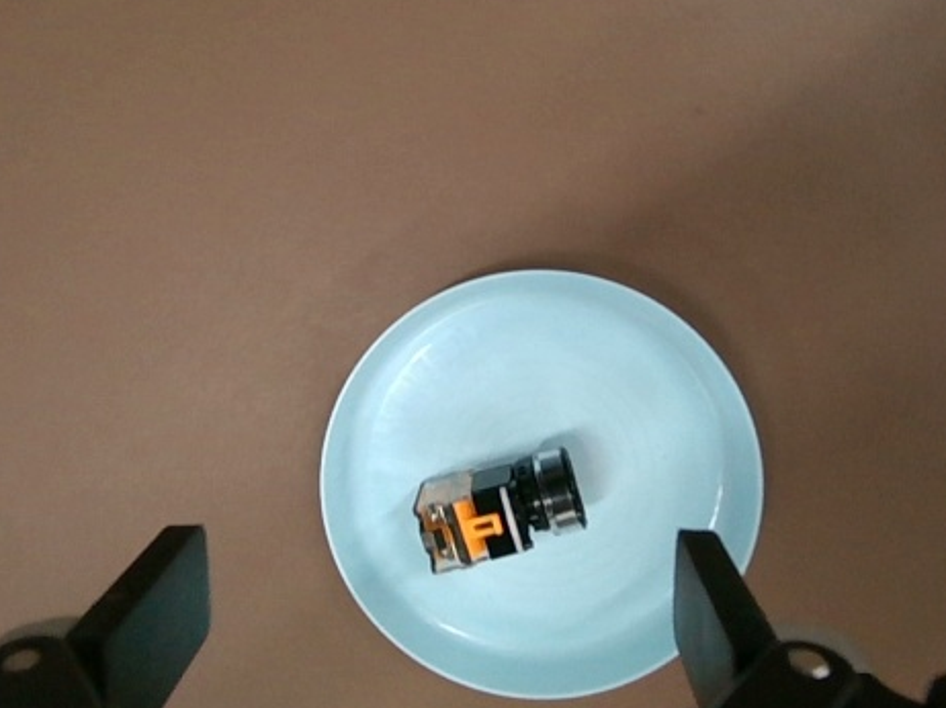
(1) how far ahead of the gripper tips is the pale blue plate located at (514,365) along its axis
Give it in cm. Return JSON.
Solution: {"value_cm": 17.7}
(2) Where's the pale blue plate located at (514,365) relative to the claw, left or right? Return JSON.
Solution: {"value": "right"}
